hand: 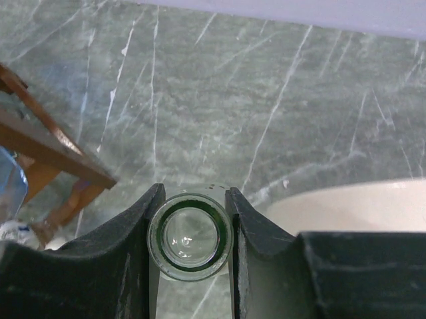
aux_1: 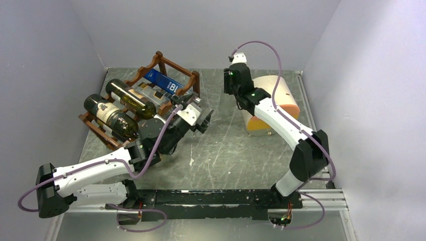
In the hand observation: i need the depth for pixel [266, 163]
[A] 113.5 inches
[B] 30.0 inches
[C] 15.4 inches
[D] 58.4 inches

[C]

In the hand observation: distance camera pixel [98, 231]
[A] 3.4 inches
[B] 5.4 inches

[A]

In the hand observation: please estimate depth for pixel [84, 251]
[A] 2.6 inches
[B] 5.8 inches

[A]

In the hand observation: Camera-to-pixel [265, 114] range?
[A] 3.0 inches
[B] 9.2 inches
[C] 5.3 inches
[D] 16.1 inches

[D]

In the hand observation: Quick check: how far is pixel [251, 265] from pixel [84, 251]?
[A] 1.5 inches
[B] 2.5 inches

[A]

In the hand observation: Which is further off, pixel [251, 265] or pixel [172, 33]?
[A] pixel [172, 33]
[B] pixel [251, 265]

[A]

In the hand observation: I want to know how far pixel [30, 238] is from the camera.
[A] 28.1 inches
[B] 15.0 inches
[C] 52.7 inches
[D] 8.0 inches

[D]

